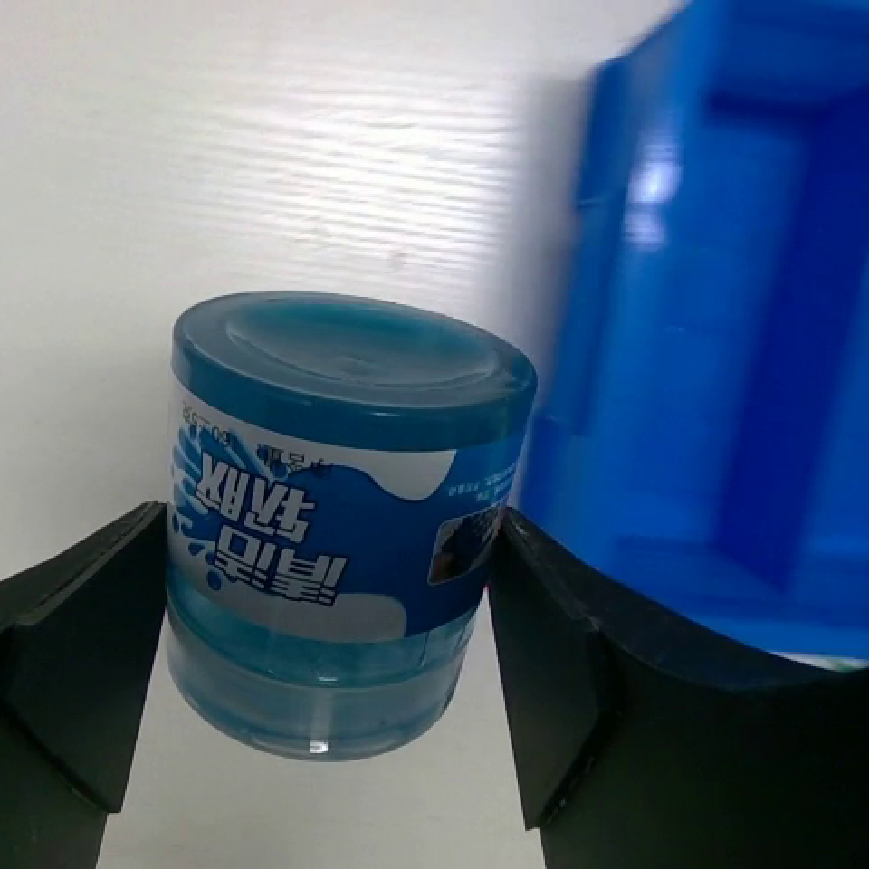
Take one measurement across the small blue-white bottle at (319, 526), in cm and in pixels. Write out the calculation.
True size ≈ 5.5 cm
Edges: (172, 500), (487, 557)
Size in pixels = √((487 − 172)² + (557 − 500)²) = 320 px
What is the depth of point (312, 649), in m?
0.116
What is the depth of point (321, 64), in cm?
26.0
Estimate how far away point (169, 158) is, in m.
0.266
